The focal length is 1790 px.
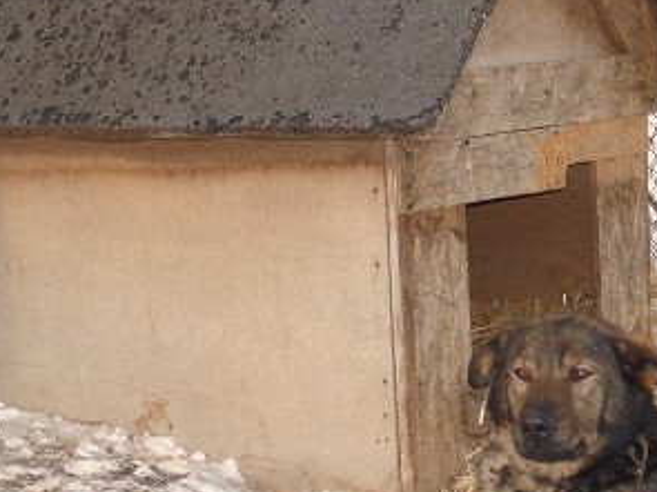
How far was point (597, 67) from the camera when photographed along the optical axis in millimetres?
7308

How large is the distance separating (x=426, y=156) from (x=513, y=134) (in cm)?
59

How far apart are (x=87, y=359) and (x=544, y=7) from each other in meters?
2.27

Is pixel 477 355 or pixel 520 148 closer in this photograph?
pixel 477 355

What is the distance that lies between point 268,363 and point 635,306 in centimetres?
199

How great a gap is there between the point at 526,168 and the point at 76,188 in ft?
5.81

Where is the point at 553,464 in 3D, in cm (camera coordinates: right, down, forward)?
(63, 61, 499)

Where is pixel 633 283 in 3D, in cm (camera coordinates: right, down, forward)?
(134, 17, 782)

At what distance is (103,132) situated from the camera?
6.71 metres

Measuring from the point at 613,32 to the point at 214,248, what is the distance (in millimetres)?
1987

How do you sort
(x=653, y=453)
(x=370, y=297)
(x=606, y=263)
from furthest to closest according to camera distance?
(x=606, y=263), (x=370, y=297), (x=653, y=453)

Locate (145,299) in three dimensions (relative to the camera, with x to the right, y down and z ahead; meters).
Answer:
(-0.70, 0.21, 6.96)

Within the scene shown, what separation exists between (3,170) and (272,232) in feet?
4.61

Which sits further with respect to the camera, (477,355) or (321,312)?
(321,312)

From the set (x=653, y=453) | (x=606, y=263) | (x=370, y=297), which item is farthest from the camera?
(x=606, y=263)

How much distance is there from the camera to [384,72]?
611 centimetres

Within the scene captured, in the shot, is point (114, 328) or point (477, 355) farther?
point (114, 328)

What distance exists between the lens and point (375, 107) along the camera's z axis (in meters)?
5.99

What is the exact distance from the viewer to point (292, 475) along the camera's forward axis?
6.59 meters

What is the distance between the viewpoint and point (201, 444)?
6.86 m

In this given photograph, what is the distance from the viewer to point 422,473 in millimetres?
6362

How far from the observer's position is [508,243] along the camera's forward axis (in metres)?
8.51

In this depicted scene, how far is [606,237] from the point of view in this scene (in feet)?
25.2
